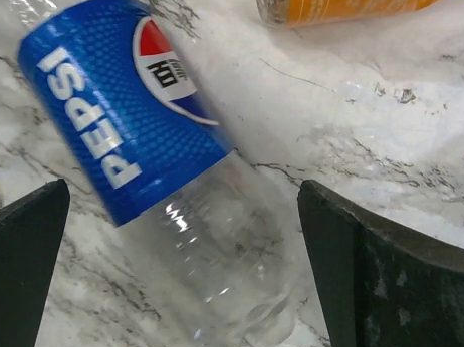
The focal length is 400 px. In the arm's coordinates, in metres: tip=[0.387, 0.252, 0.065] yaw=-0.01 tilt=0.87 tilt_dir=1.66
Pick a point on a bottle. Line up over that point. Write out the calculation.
Bottle: at (199, 218)
Spot straight below the gripper: (181, 189)
Gap right in the image ≈ 0.001 m
Gap up in the image ≈ -0.020 m
Image right, in the arm's axes = (cos(yaw), sin(yaw)) = (cos(-0.01), sin(-0.01)) = (1.000, -0.010)
Image up, in the arm's axes = (-sin(yaw), cos(yaw)) = (0.010, 1.000)
Move = gap right × image right + gap up × image up = 0.001 × (1.000, -0.010) + (-0.020) × (0.010, 1.000) = (0.001, -0.020) m
Target = tip + move = (0.387, 0.252) + (0.001, -0.020) = (0.388, 0.232) m
Distance to move = √(0.001² + (-0.020)²) = 0.02002 m
Lined up before moving (within 0.02 m)? 0.02002 ≥ 0.02, so no
